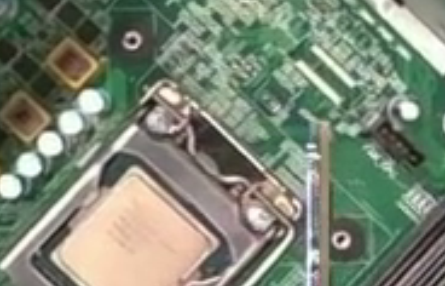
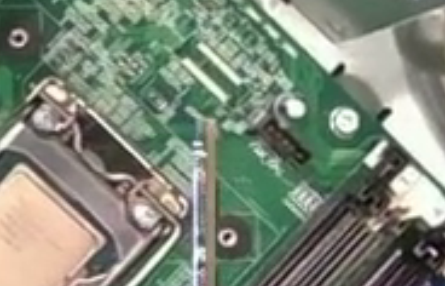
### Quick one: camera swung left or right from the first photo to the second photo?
right

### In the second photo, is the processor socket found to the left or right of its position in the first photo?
left

